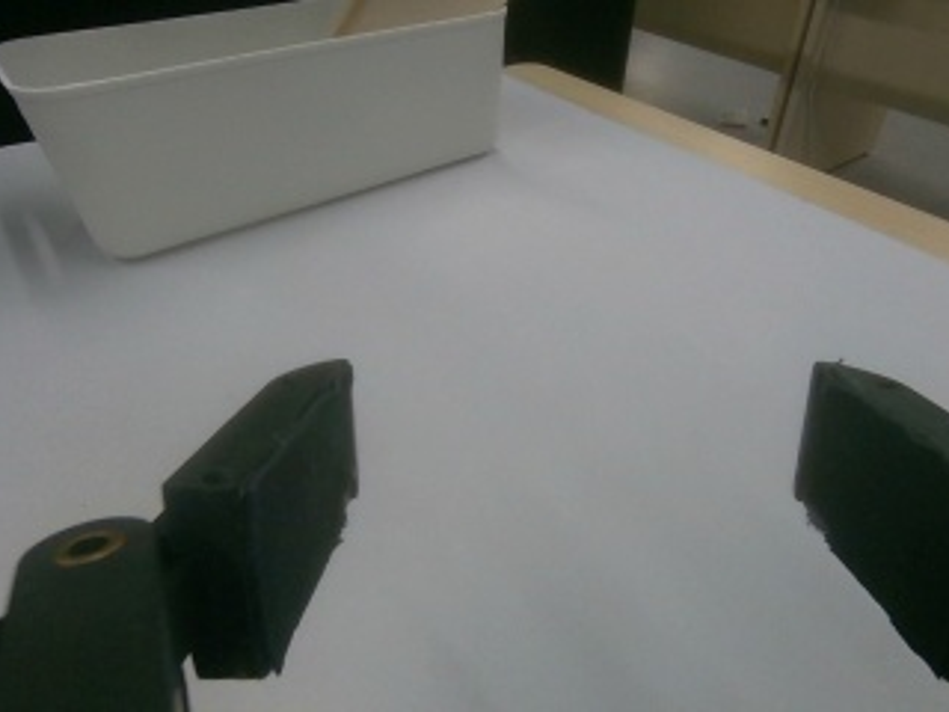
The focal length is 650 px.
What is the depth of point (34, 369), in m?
0.284
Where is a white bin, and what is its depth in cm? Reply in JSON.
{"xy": [215, 120], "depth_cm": 33.0}
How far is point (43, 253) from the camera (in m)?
0.354
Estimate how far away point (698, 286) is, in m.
0.340
